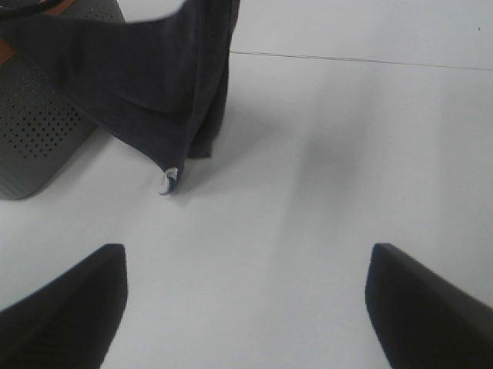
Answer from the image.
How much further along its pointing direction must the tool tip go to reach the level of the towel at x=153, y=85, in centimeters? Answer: That'd be 36.6cm.
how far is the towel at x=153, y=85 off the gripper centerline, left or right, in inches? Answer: It's 4.0in to the left.
